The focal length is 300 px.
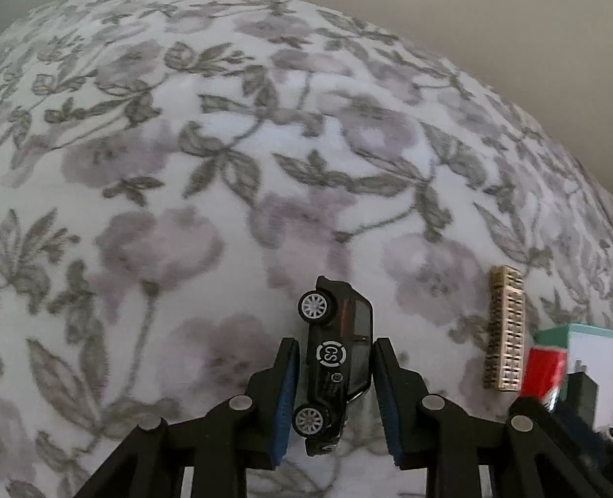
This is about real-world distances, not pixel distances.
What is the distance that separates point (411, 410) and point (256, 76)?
22.0 centimetres

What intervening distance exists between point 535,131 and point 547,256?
0.192 m

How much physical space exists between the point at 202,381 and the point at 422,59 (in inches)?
13.58

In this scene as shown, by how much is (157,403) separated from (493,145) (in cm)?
31.5

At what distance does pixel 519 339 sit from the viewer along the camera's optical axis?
0.472 feet

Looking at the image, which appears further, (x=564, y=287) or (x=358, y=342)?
(x=564, y=287)

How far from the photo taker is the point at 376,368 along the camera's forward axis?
105 millimetres

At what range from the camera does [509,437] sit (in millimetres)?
53

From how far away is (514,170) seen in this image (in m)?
0.224

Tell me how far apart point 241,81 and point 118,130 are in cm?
9.1

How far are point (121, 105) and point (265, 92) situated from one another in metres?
0.106

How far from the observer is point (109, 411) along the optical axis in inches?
4.02

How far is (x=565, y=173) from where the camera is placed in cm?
26.1

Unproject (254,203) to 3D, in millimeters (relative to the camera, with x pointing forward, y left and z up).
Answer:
(156, 27, 24)

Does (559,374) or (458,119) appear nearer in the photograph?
(559,374)

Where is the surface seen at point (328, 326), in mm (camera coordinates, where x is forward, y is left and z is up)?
(111, -8, -29)

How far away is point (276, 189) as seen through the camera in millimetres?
162

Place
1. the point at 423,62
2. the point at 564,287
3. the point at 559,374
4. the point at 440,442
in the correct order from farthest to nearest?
1. the point at 423,62
2. the point at 564,287
3. the point at 559,374
4. the point at 440,442

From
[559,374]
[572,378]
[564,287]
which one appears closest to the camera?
[559,374]

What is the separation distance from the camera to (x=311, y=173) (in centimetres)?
17.0

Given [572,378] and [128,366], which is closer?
[128,366]

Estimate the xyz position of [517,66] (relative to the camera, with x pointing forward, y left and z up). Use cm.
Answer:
(26.8, -26.8, 25.0)

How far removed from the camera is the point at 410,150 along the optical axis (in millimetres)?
189
